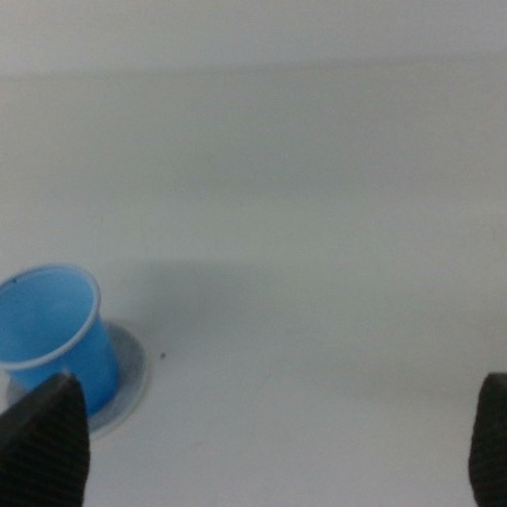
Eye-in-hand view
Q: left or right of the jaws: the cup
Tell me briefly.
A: To grasp the cup, the jaws have to slide left.
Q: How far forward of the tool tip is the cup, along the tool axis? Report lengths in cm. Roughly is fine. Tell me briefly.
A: The gripper's remaining advance to be level with the cup is 24 cm.
